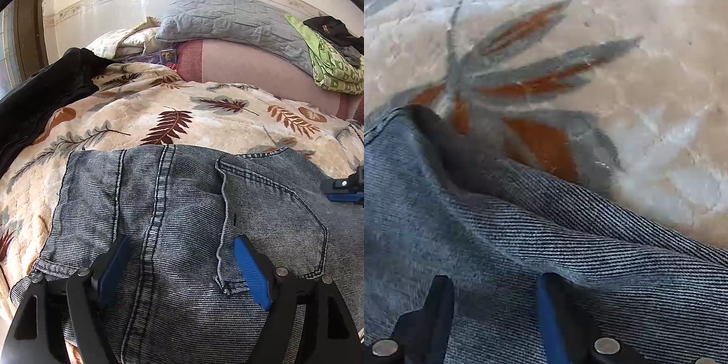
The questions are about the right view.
[INFO] the pants seen at (486, 238) vs the point at (465, 110) nearer: pants seen at (486, 238)
[INFO] depth reading for the point at (718, 286) (centimeters): 9.4
[INFO] farther one between the point at (688, 38) and the point at (533, 323): point at (688, 38)
[INFO] the point at (383, 335) z distance from camera (centimeters): 11.2
[INFO] camera depth of the point at (367, 340) (centimeters): 11.1
[INFO] Euclidean the pants seen at (486, 238)–the point at (688, 38) (centimeters): 12.7
